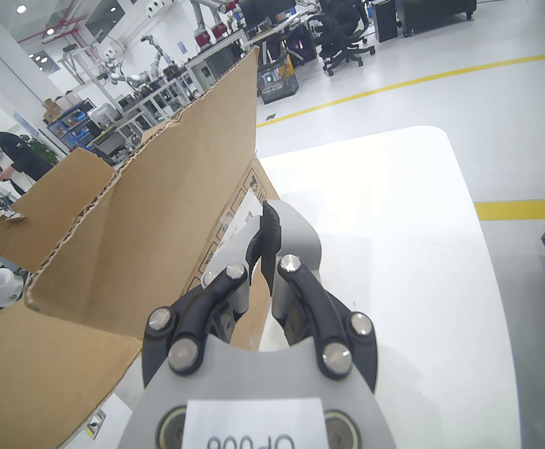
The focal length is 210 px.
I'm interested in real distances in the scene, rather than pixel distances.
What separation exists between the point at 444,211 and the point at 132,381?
45.9cm

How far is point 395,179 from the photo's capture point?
291mm

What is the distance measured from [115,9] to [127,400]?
679.1 centimetres

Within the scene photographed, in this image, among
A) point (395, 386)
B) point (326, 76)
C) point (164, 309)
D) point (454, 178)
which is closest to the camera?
point (164, 309)

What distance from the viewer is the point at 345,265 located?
243 millimetres

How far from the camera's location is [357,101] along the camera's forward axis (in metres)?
1.86

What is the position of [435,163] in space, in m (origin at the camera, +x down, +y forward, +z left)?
(-0.077, 0.279, -0.247)

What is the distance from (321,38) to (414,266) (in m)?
3.24

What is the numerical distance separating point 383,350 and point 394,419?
52 mm

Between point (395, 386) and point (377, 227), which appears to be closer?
point (395, 386)

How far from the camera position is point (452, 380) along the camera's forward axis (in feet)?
0.47

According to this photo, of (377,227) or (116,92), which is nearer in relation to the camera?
(377,227)

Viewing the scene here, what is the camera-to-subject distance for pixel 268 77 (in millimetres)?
2553

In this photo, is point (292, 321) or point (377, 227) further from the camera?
point (377, 227)

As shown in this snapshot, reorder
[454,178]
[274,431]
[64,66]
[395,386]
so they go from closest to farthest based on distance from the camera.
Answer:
1. [274,431]
2. [395,386]
3. [454,178]
4. [64,66]

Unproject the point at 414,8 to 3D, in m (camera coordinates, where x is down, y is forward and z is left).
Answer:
(-2.516, 2.139, -1.824)

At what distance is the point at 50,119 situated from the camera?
365.1 centimetres

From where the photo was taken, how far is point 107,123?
3931 mm

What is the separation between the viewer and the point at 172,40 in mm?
4056

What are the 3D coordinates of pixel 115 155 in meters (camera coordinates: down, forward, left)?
(-1.254, 4.109, 3.088)

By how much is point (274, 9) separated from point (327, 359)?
11.875ft

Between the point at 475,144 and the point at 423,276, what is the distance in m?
1.37

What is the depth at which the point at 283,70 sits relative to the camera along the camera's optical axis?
245.9 centimetres
